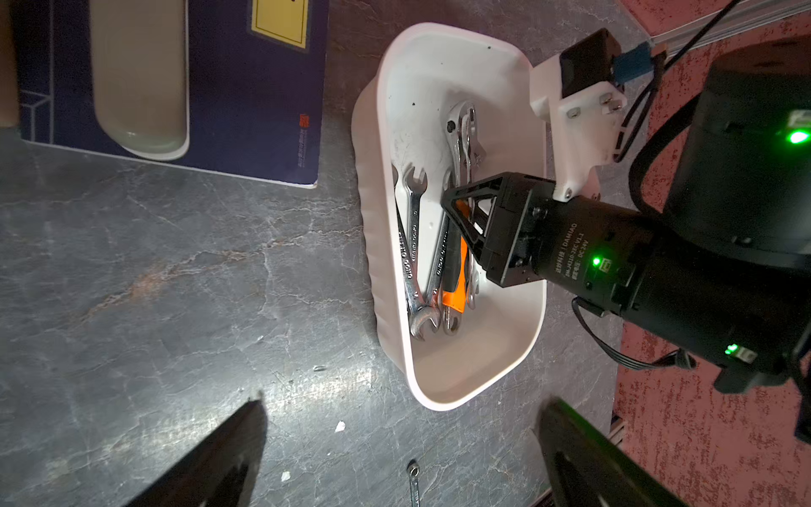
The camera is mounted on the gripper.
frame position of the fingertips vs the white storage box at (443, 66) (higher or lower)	lower
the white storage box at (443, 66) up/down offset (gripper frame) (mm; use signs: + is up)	108
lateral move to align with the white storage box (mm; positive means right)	31
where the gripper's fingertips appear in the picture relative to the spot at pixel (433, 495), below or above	above
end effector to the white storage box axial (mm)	188
